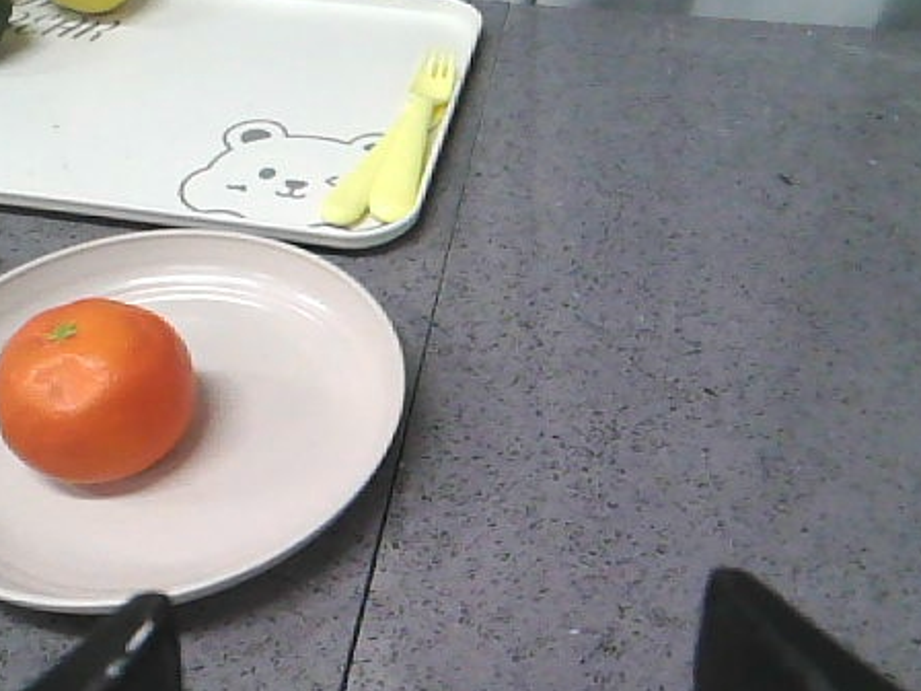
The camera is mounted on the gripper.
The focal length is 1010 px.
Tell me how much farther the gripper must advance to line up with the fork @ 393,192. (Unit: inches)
Depth-wise, along the approach, the fork @ 393,192 lies in front of the fingers by 16.2 inches.
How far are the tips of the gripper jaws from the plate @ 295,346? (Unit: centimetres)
From the fingertips, the distance to the plate @ 295,346 comes to 33.3 centimetres.
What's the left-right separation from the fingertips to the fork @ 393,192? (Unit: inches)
The arm's lateral step to align the jaws with the fork @ 393,192 is 1.0 inches left.
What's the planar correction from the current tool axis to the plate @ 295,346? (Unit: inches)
To center the plate @ 295,346 on the tool axis, the gripper moves 2.5 inches left and 2.8 inches down.
